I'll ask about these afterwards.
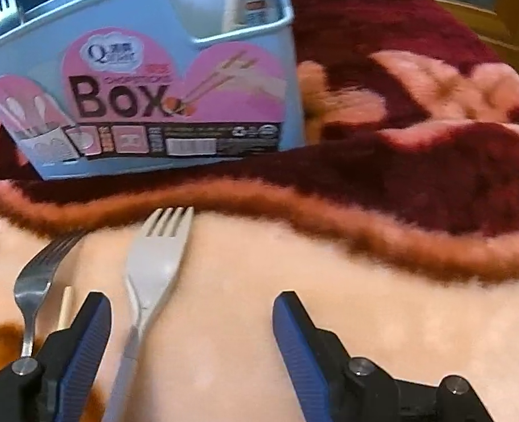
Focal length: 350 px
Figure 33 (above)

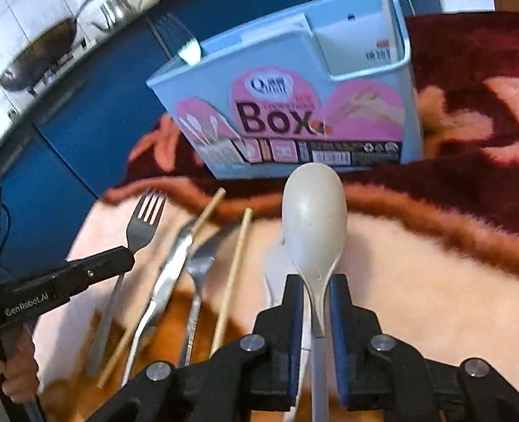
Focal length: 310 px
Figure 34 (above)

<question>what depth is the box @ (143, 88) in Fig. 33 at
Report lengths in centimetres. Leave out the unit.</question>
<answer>15.3</answer>
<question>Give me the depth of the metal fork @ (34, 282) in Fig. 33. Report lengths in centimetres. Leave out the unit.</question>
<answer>13.3</answer>
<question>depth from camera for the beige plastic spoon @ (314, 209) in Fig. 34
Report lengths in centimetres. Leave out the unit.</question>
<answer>12.9</answer>
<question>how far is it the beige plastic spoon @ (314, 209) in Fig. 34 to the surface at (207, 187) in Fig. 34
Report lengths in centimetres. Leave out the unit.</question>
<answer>16.3</answer>
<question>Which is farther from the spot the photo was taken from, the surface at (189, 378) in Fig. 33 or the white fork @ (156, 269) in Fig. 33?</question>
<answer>white fork @ (156, 269) in Fig. 33</answer>
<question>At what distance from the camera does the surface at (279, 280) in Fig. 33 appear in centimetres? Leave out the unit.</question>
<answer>13.6</answer>
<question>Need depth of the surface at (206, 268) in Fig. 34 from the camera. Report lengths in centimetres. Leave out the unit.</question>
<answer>18.7</answer>
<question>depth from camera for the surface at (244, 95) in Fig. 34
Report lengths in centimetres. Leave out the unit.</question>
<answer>18.8</answer>
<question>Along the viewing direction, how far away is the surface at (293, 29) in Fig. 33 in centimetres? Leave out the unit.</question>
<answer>28.8</answer>
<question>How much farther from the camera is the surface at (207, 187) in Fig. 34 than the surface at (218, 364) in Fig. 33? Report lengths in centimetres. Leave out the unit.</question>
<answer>15.7</answer>
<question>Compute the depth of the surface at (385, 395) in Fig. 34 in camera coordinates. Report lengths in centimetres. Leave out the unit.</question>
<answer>6.1</answer>
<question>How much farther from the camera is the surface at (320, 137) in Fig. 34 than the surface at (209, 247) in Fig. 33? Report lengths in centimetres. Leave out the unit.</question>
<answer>4.2</answer>
